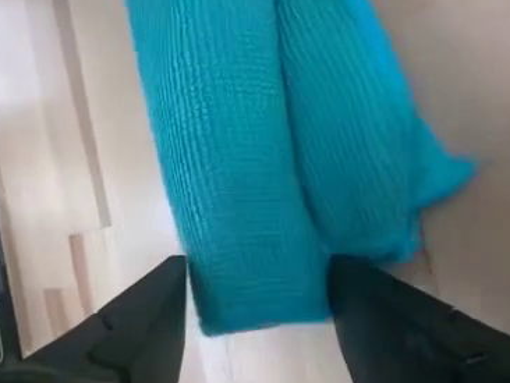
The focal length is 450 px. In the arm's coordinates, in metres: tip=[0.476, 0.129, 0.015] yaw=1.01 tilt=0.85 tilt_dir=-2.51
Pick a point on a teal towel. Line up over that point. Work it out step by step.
Teal towel: pixel (307, 165)
Going straight down, the gripper lands at: (258, 269)
Gap right in the image ≈ 0.008 m
Gap up in the image ≈ 0.025 m
Image right, in the arm's axes = (cos(yaw), sin(yaw)) = (cos(1.01), sin(1.01)) = (0.532, 0.847)
Image up, in the arm's axes = (-sin(yaw), cos(yaw)) = (-0.847, 0.532)
Move = gap right × image right + gap up × image up = 0.008 × (0.532, 0.847) + 0.025 × (-0.847, 0.532) = (-0.017, 0.020) m
Target = tip + move = (0.476, 0.129) + (-0.017, 0.020) = (0.459, 0.149) m
Distance to move = √((-0.017)² + 0.020²) = 0.026 m
Lined up before moving (within 0.02 m)? 0.026 ≥ 0.02, so no
